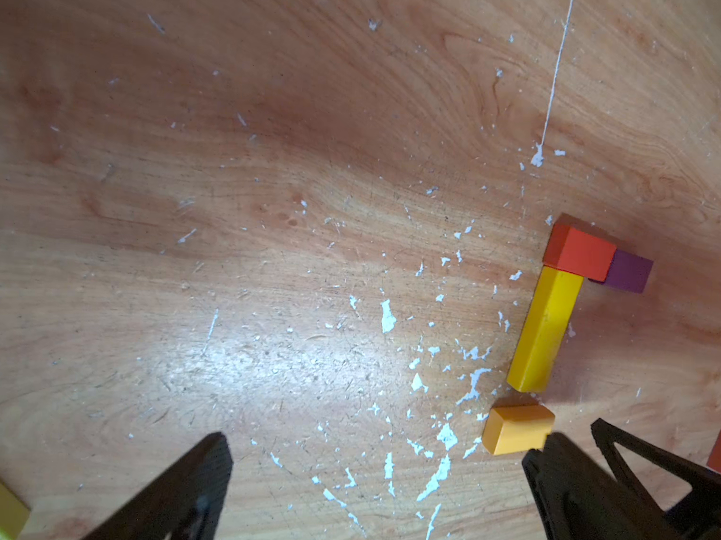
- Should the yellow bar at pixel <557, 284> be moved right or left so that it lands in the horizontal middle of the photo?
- left
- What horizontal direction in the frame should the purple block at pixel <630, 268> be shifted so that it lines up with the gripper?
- left
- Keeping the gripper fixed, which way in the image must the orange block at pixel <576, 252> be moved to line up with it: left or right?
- left
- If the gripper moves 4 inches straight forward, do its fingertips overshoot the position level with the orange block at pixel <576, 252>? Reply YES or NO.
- NO
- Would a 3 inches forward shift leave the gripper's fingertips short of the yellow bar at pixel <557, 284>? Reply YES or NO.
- YES
